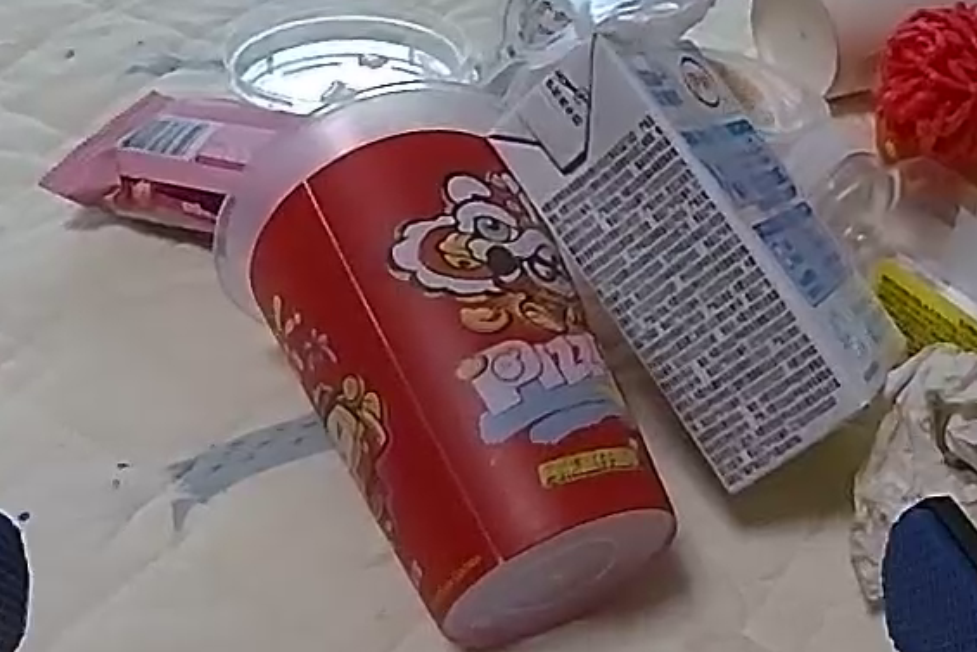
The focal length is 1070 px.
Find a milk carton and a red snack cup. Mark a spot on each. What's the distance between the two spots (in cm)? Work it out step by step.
Milk carton: pixel (702, 265), depth ≈ 23.6 cm
Red snack cup: pixel (469, 369), depth ≈ 21.7 cm
Gap in the image plane ≈ 5.7 cm
Depth gap = 23.6 - 21.7 = 1.9 cm
Distance = sqrt(gap in the image plane^2 + depth gap^2) = sqrt(5.7^2 + 1.9^2) = 6.0 cm
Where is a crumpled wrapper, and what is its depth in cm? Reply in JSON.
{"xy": [970, 438], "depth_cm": 21.3}
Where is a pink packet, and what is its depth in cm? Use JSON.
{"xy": [166, 153], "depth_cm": 33.8}
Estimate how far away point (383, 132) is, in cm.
25.5
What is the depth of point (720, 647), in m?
0.230
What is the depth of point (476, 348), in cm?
22.0
